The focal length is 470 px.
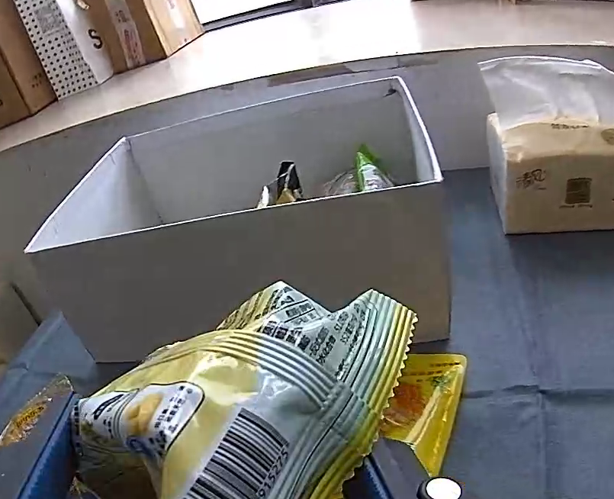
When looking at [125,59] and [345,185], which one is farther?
[125,59]

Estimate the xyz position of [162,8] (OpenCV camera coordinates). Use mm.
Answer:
(-256, -476, 800)

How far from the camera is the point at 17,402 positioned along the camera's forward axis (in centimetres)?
33.5

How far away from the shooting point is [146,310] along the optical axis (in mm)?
315

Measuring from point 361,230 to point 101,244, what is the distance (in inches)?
6.46

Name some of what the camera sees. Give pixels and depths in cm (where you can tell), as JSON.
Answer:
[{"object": "white box", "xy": [248, 246], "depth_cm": 27.6}, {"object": "crinkly yellow-grey snack bag", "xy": [248, 460], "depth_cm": 7.7}, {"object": "tissue pack", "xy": [568, 178], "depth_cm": 33.7}, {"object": "blue cloth table", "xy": [591, 437]}]

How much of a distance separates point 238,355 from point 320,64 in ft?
1.44

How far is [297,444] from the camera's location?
0.267ft

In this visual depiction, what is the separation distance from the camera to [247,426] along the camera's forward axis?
80 millimetres

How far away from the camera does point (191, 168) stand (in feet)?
1.55

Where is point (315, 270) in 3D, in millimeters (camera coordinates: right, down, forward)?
(5, 13, 283)

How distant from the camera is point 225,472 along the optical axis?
0.244ft

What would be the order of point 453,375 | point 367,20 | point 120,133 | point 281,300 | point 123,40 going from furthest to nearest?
point 123,40
point 367,20
point 120,133
point 453,375
point 281,300

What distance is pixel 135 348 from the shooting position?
34.2 centimetres

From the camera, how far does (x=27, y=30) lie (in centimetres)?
72.6

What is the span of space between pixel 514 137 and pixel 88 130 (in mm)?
505

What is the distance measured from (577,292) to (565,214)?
75 mm

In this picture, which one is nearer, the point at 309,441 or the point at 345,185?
the point at 309,441
